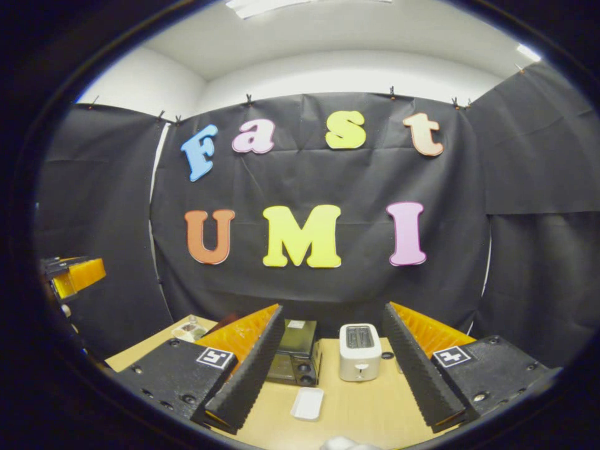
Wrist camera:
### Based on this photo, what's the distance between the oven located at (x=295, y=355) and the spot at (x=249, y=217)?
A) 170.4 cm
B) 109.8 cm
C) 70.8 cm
C

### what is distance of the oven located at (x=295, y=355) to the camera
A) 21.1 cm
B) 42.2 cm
B

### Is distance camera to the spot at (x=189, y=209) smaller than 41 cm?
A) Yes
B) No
B

